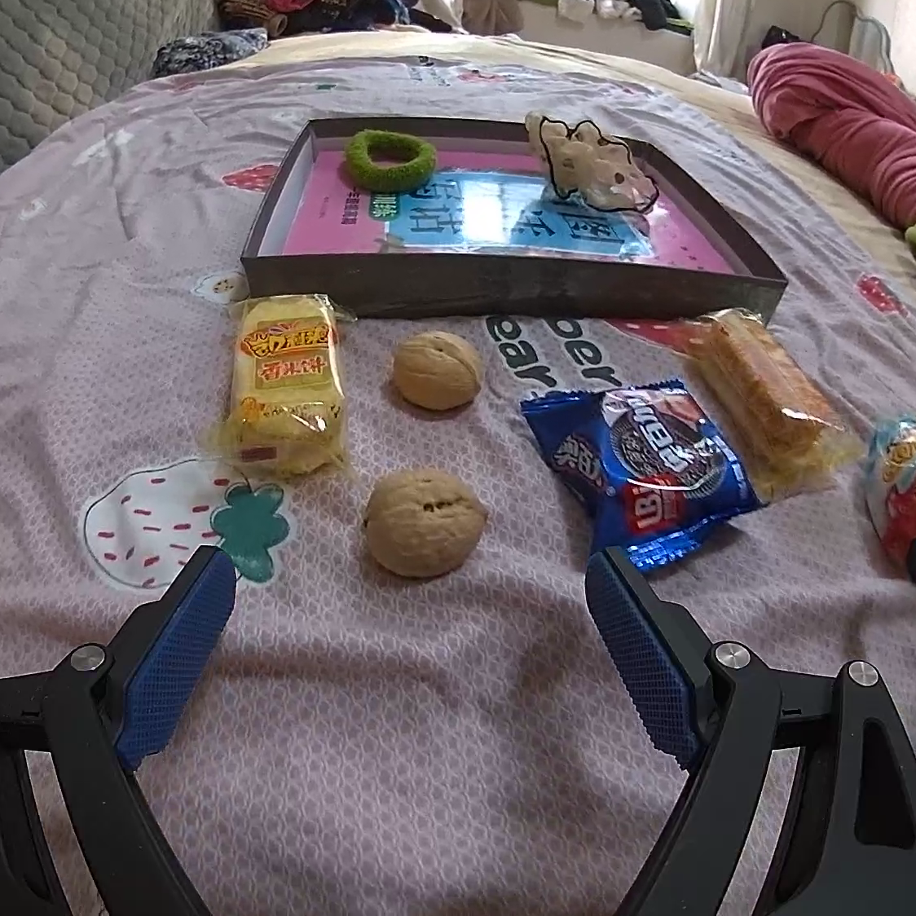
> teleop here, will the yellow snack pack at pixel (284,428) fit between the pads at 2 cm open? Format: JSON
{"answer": false}
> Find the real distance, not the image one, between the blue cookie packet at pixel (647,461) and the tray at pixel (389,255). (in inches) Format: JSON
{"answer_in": 5.5}
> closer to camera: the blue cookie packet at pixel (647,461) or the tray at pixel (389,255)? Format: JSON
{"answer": "blue cookie packet"}
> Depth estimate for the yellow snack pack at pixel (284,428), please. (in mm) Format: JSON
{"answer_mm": 154}
